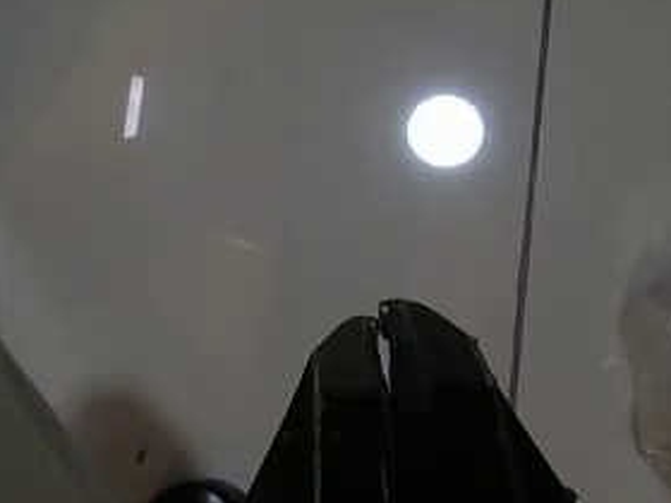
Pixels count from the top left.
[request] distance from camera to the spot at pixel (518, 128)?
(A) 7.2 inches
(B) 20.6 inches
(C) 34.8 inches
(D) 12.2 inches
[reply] B
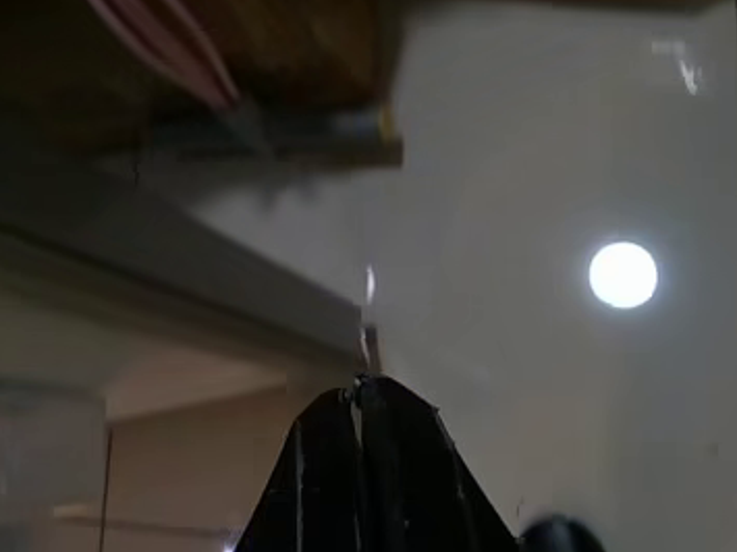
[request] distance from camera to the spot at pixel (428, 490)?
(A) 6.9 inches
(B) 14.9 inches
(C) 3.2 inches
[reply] C
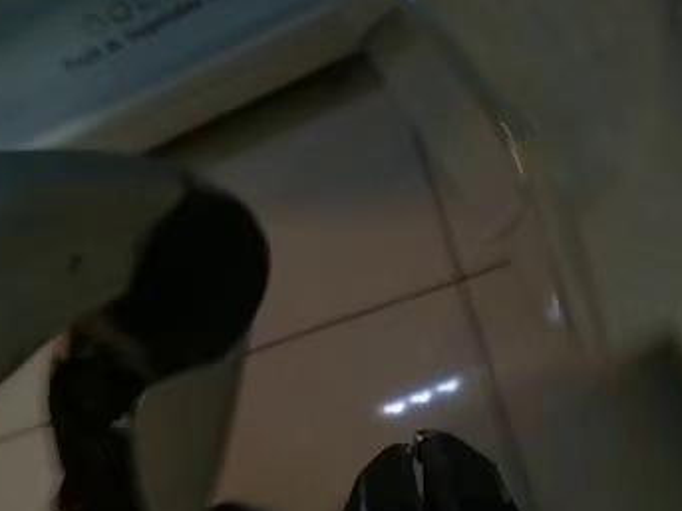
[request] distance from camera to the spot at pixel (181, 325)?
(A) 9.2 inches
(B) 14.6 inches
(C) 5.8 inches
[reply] B
